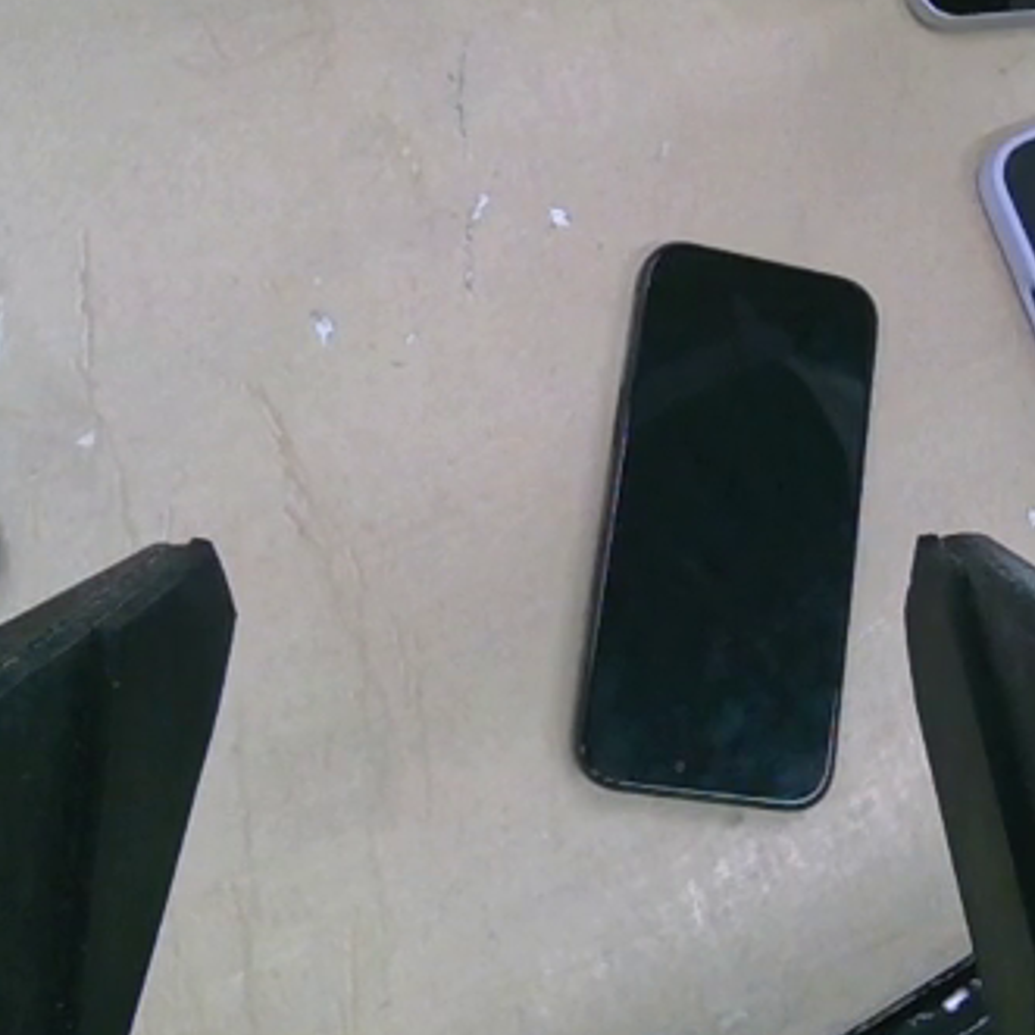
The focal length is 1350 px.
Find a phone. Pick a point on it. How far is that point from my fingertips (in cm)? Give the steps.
Where the fingertips would meet: at (571, 566), depth ≈ 14.8 cm
Phone: at (708, 708), depth ≈ 34.8 cm
Ahead = object depth - fingertip depth = 34.8 - 14.8 = 20.0 cm
Right of the fingertips ≈ 2.5 cm
Down from the fingertips ≈ 7.1 cm
Straight-line distance = √(ahead² + right² + down²) = √(20.0² + 2.5² + 7.1²) = 21.4 cm
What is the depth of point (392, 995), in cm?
32.4
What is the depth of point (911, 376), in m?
0.392
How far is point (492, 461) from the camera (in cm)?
35.5
